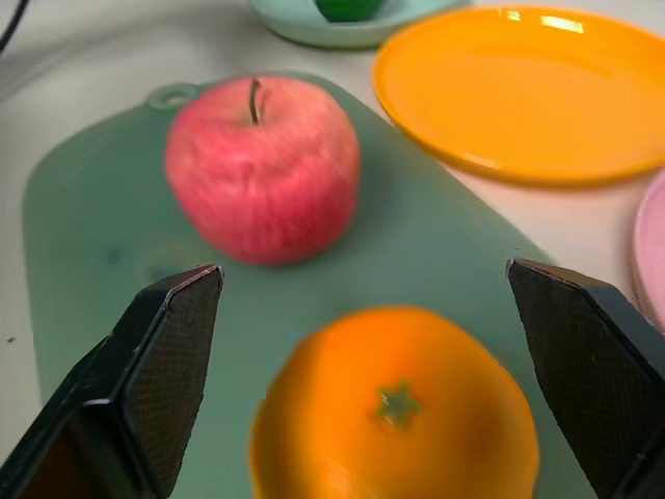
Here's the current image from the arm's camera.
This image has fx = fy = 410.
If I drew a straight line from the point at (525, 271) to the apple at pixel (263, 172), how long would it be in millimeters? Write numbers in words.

Eighty-nine millimetres

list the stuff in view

apple, orange fruit, green cutting board, orange plate, part of a pink dish, pale green plate with a green item, gripper fingers

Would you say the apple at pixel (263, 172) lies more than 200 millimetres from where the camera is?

No

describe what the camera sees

An open gripper is over a green cutting board holding a red apple and an orange fruit, with colored plates around the board on a white surface.

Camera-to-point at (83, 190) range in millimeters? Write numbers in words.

Two hundred twenty-nine millimetres

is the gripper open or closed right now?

The gripper is open.

